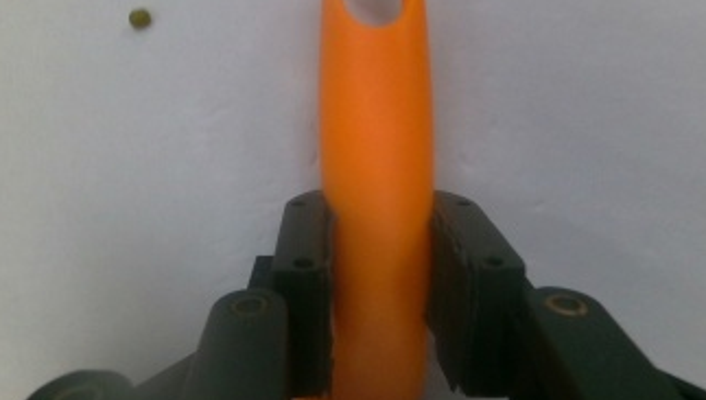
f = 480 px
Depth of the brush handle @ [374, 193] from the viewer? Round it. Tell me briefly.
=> Maybe 9 cm.
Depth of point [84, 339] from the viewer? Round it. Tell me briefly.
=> Maybe 11 cm.
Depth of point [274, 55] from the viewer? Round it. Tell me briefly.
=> Maybe 13 cm.
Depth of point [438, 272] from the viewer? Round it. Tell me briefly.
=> Maybe 8 cm.
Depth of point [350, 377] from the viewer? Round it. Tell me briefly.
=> Maybe 8 cm.
